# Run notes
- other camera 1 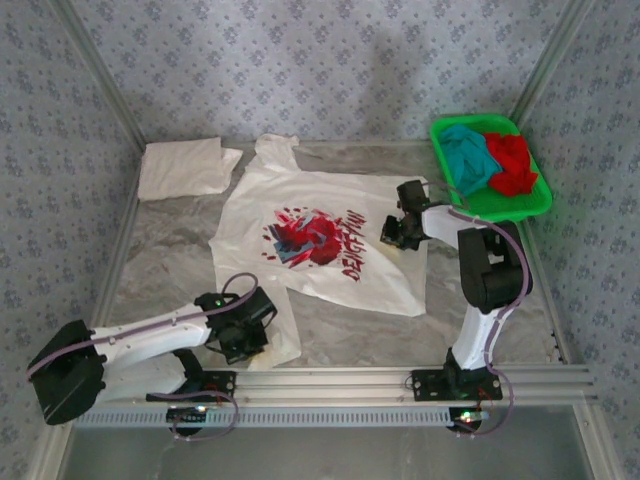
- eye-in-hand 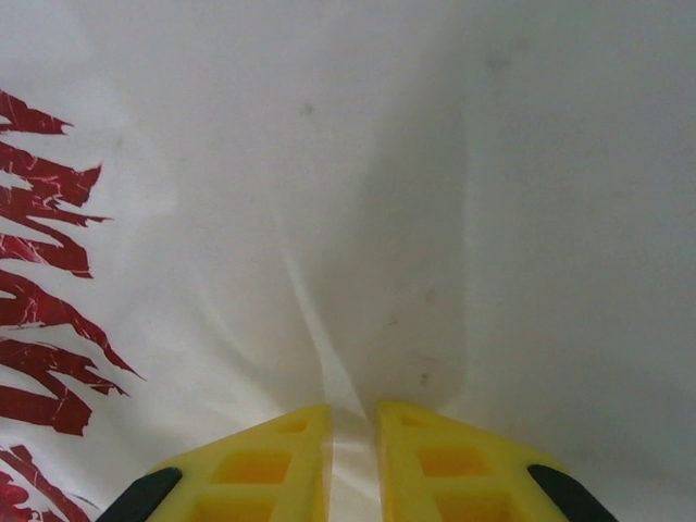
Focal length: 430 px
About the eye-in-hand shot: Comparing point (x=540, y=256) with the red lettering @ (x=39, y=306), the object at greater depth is the red lettering @ (x=39, y=306).
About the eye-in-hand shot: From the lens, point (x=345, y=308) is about 3.7 inches away.
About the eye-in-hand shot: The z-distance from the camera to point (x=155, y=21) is 3.7 inches.
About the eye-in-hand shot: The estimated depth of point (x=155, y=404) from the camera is 4.8 inches.
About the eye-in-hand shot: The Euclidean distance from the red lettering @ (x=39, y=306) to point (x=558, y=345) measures 5.5 inches.
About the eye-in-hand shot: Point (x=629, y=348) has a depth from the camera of 3.0 inches.
